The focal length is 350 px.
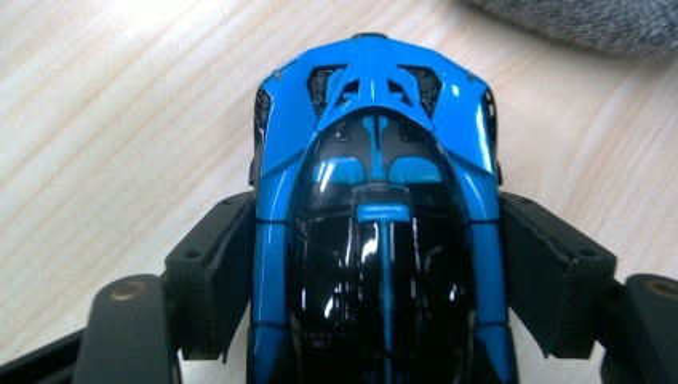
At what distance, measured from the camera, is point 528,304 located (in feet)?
0.240

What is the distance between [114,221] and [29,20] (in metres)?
0.086

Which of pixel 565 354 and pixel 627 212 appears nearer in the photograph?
pixel 565 354

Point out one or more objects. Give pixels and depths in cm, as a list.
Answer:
- car [376, 240]: 7.0 cm

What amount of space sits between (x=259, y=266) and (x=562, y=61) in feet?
0.428

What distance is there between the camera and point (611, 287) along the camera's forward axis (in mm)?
62

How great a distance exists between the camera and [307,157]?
3.18 inches

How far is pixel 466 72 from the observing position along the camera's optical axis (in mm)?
89

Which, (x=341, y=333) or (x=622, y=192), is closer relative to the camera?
(x=341, y=333)

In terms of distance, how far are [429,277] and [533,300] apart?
0.022 m

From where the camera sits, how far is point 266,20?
13.0 cm

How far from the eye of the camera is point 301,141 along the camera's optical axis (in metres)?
0.083

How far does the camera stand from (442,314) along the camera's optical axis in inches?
2.75

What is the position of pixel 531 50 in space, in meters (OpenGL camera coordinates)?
(0.072, 0.053, -0.129)

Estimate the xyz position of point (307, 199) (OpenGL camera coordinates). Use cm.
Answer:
(-0.7, -0.2, -7.7)

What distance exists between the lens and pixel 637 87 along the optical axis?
12.6cm

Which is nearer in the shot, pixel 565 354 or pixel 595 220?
pixel 565 354

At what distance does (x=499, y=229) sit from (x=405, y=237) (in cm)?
2.5
